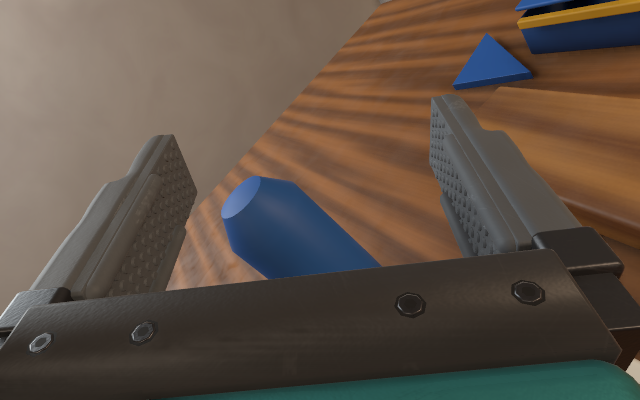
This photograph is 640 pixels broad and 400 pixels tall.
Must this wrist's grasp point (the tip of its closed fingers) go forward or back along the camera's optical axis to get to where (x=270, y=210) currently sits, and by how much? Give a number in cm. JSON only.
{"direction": "forward", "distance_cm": 13.2}

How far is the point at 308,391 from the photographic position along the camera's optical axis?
0.05 meters

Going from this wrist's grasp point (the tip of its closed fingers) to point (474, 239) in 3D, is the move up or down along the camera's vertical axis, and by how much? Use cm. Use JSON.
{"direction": "down", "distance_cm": 3.1}

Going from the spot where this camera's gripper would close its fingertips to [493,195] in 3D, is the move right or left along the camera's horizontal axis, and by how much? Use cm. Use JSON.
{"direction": "right", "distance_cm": 4.7}

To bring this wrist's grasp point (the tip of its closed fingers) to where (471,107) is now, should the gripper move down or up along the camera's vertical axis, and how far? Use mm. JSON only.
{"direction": "up", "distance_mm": 88}

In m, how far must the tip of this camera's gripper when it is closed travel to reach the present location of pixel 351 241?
0.19

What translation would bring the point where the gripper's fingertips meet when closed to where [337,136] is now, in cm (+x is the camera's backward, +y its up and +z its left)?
(-48.7, 8.3, -3.4)

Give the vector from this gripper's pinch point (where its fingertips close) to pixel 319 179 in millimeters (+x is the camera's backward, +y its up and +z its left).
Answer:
(-433, 10, -5)

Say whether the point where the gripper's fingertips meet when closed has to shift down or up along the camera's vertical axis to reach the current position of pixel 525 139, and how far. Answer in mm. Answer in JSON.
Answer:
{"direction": "up", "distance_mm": 31}

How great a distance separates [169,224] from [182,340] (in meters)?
0.08

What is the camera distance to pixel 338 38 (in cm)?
221.0

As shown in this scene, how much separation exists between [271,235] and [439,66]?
0.42 metres

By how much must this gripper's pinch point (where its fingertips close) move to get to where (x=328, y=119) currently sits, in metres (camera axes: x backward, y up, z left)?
(-0.555, 0.124, -0.021)

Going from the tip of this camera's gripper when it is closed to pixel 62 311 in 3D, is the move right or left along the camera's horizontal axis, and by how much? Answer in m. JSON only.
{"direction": "left", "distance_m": 0.041}

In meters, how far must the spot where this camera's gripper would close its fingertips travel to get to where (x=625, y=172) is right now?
0.23

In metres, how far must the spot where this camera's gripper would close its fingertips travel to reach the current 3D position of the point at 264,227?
0.14

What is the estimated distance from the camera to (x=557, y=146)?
0.31 m

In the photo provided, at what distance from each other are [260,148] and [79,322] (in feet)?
2.60

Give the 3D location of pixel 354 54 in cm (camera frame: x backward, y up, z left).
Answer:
(-84.0, 31.0, -7.4)

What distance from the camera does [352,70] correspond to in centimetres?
78.7
